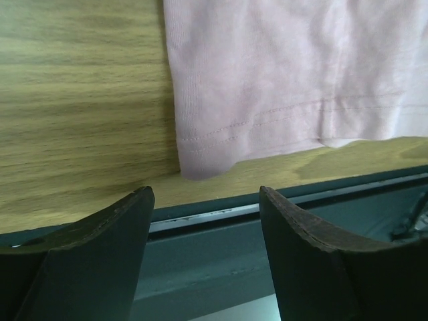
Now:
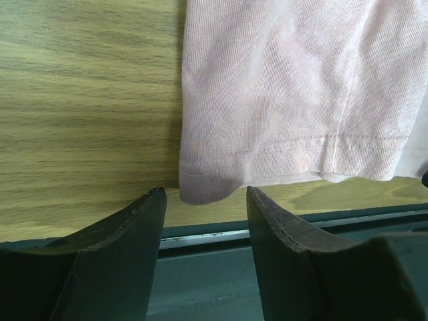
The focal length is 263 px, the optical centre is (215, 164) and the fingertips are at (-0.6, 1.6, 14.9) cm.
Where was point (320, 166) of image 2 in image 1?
[319, 132]
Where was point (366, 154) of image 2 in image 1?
[363, 114]
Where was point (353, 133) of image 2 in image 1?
[349, 94]
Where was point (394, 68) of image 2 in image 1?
[384, 21]
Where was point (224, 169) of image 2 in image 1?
[221, 142]
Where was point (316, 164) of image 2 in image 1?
[315, 131]
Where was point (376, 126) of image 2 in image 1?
[371, 84]
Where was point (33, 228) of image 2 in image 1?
[48, 215]
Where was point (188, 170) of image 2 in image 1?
[185, 147]
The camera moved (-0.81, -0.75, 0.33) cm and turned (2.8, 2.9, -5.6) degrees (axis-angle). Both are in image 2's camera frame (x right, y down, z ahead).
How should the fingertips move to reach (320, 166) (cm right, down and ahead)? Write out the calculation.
Match in image 1: (319, 132)
Lens distortion: small
Corrected for the turn = (319, 132) rotated by (-2.8, -2.9, 5.6) degrees = (305, 155)
Disparity in x = 305 - 320 = -15 px
Pixels from centre = 305 - 215 = 90 px
Depth = (focal length * move right - pixels from centre * move ahead) / disparity = (263 * (-0.81) - 90 * 0.33) / (-15) = (-213.03 - 29.7) / (-15) = -242.73 / (-15) = 16.2 cm
Right of the camera = (x - centre x) * depth / focal length = (320 - 215) * 16.2 / 263 = 6.5 cm
Down from the camera = (y - centre y) * depth / focal length = (166 - 164) * 16.2 / 263 = 0.1 cm
Offset = (right, down, depth) - fingertips = (6.5, 0.1, 16.2) - (-0.6, 1.6, 14.9) = (7.1, -1.5, 1.3) cm
Between the fingers? no
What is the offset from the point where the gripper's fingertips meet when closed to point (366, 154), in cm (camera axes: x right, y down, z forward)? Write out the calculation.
Match in image 1: (363, 114)
Lens distortion: small
Corrected for the turn = (363, 114) rotated by (-2.8, -2.9, 5.6) degrees = (348, 142)
Disparity in x = 348 - 366 = -18 px
Pixels from centre = 348 - 215 = 133 px
Depth = (focal length * move right - pixels from centre * move ahead) / disparity = (263 * (-0.81) - 133 * 0.33) / (-18) = (-213.03 - 43.89) / (-18) = -256.92 / (-18) = 14.3 cm
Right of the camera = (x - centre x) * depth / focal length = (366 - 215) * 14.3 / 263 = 8.2 cm
Down from the camera = (y - centre y) * depth / focal length = (154 - 164) * 14.3 / 263 = -0.5 cm
Offset = (right, down, depth) - fingertips = (8.2, -0.5, 14.3) - (-0.6, 1.6, 14.9) = (8.8, -2.1, -0.6) cm
Between the fingers? no
